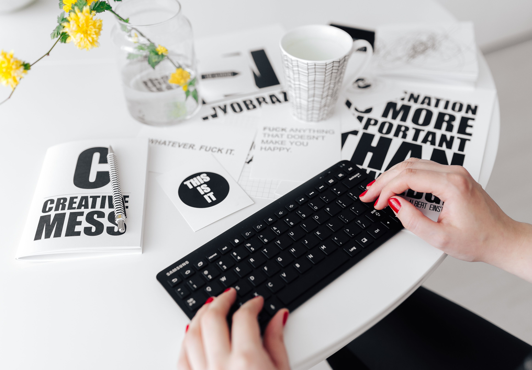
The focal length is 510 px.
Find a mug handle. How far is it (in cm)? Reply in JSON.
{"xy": [364, 63], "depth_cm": 63.5}
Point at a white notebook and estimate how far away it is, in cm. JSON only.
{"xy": [86, 202], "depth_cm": 51.9}
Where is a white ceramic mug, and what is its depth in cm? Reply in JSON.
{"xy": [317, 68], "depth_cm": 55.7}
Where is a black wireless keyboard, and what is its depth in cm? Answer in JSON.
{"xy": [287, 245], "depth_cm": 48.5}
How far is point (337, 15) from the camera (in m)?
0.770
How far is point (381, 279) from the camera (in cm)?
47.1
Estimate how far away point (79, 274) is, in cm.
48.1
